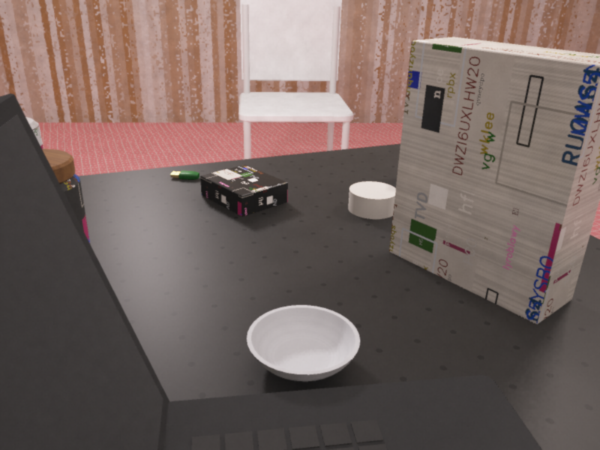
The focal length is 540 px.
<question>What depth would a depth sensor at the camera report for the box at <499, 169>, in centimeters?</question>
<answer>44.0 centimetres</answer>
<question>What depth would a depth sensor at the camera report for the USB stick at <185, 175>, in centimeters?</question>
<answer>73.6 centimetres</answer>
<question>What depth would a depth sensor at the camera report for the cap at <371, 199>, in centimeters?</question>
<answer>62.7 centimetres</answer>
